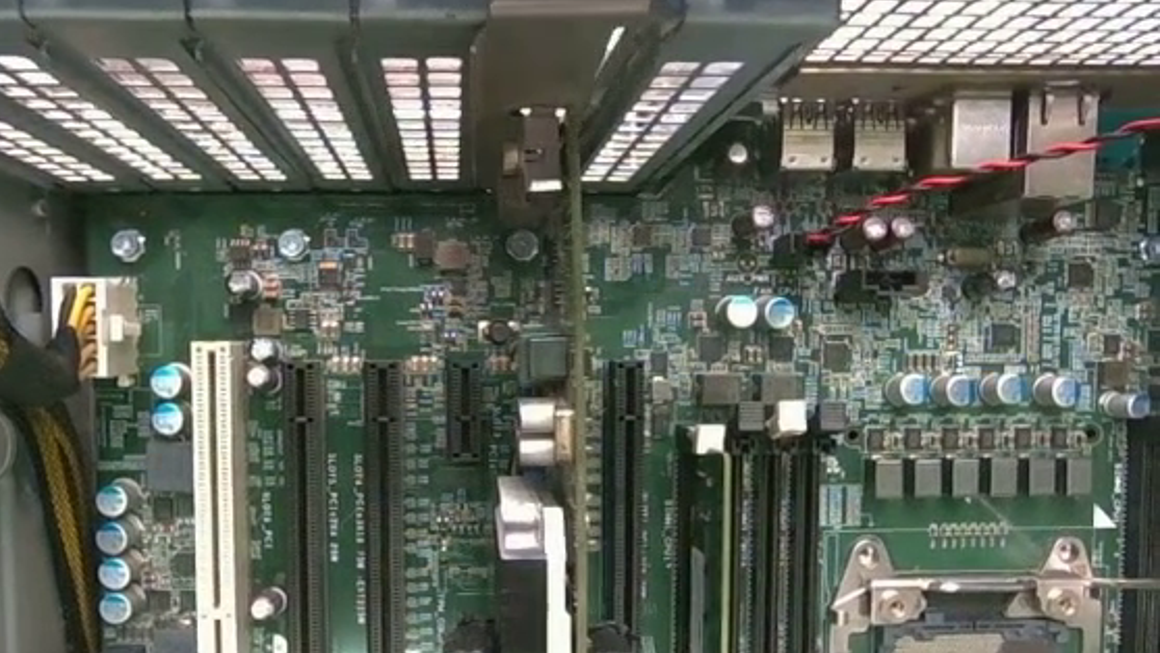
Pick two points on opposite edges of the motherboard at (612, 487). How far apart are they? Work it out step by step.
Real size: about 27.4 cm
Endpoints: (99, 477), (1126, 499)
Apparent size = sqrt((1126 - 99)^2 + (499 - 477)^2) = 1027 px
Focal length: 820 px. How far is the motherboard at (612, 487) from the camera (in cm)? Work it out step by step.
Depth = focal length * real size / apparent size = 820 * 27.4 / 1027 = 21.9 cm
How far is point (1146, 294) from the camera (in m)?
0.22
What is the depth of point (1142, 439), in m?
0.22
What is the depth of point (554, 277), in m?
0.21
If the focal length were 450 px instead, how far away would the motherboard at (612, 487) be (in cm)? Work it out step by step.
Depth = focal length * real size / apparent size = 450 * 27.4 / 1027 = 12.0 cm
